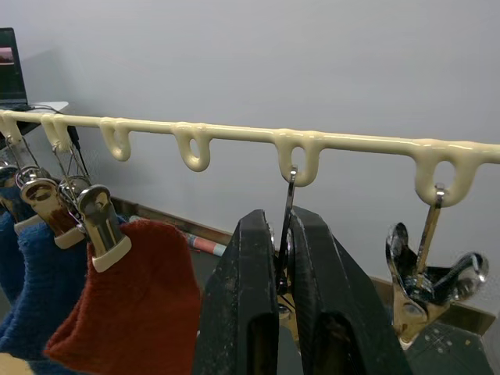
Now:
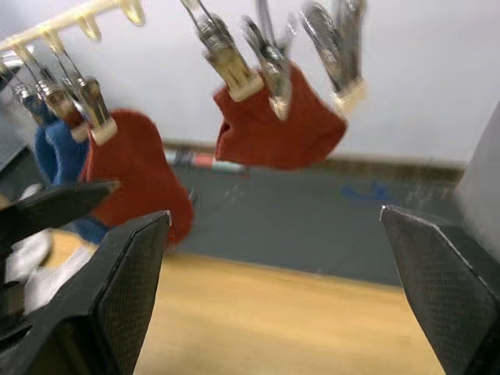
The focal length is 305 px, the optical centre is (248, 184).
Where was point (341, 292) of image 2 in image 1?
out of view
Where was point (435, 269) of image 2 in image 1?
on the gripper
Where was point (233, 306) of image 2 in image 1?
out of view
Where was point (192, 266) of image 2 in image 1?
out of view
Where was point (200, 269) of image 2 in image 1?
out of view
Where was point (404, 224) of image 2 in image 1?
on the gripper
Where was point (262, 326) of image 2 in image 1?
out of view
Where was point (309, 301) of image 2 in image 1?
out of view
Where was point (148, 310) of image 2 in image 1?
on the gripper
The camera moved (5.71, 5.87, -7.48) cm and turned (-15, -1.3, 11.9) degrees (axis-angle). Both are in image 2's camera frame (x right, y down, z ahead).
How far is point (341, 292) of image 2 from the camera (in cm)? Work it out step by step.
In image 1: out of view, so can't triangulate
Estimated depth: about 27.7 cm
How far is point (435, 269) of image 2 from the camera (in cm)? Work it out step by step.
In image 1: it moves with the camera, so can't triangulate
Estimated depth: about 7.4 cm
